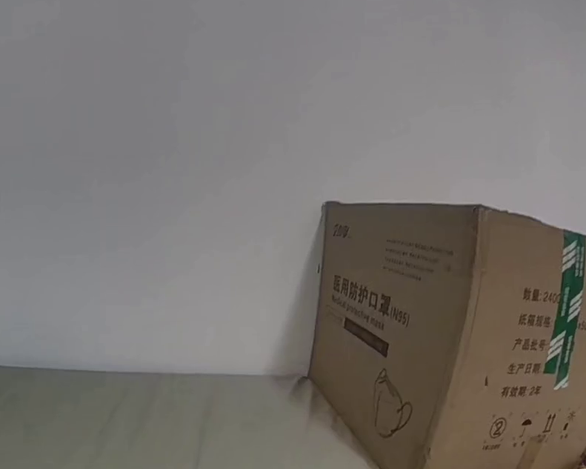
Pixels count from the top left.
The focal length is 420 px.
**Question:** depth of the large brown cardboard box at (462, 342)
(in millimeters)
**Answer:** approx. 626 millimeters

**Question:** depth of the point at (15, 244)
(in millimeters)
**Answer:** approx. 926 millimeters

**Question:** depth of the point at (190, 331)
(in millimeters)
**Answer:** approx. 1095 millimeters

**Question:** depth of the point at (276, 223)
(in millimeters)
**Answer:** approx. 1160 millimeters

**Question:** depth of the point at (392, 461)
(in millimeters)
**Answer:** approx. 716 millimeters

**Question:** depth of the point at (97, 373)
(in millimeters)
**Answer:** approx. 961 millimeters

